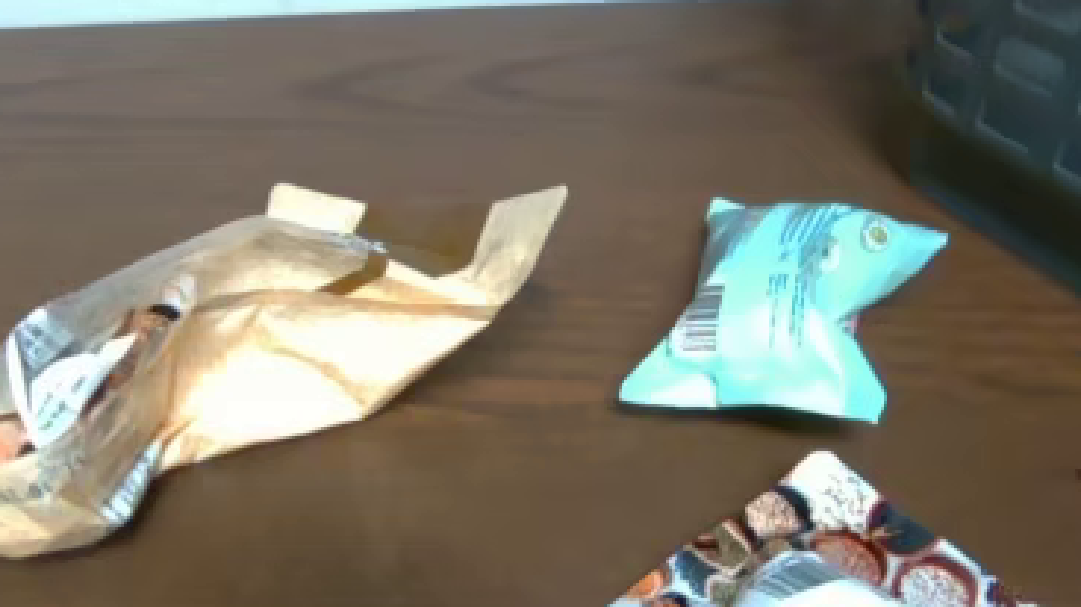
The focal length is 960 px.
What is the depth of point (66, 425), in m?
0.241
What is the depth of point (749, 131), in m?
0.454
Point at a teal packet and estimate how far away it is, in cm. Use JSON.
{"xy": [758, 349], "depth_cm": 28.8}
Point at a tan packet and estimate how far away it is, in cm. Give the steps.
Position in the image: (248, 340)
Endpoints: (128, 269), (222, 452)
Span in pixels = sqrt((222 - 128)^2 + (452 - 269)^2) = 206 px
Actual span: about 6.4 cm
Depth = focal length * actual span / span in pixels = 960 * 6.4 / 206 = 29.8 cm
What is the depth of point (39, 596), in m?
0.273
